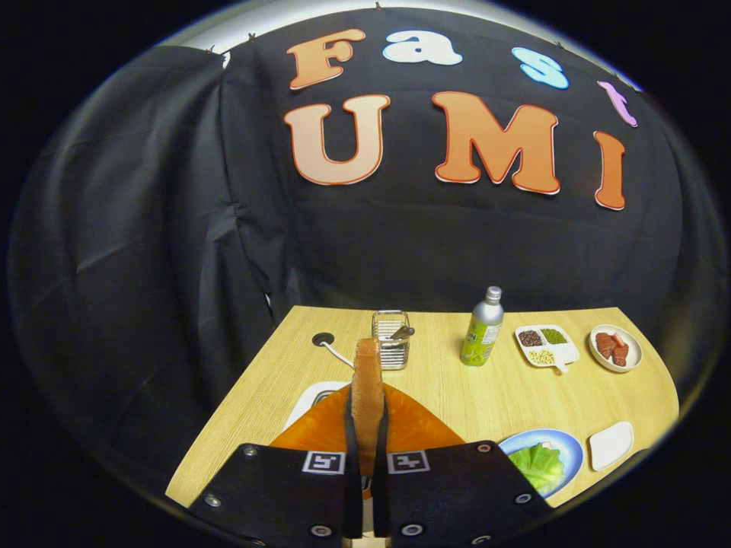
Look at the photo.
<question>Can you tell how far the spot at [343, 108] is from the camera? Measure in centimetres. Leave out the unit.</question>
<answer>52.4</answer>
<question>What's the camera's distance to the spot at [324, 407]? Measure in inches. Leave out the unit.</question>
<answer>4.1</answer>
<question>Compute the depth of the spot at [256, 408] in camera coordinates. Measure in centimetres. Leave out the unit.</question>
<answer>36.6</answer>
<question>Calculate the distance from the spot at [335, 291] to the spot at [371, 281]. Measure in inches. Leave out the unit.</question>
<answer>5.7</answer>
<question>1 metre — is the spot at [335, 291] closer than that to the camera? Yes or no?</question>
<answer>Yes</answer>
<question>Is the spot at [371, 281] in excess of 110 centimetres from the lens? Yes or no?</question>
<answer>No</answer>
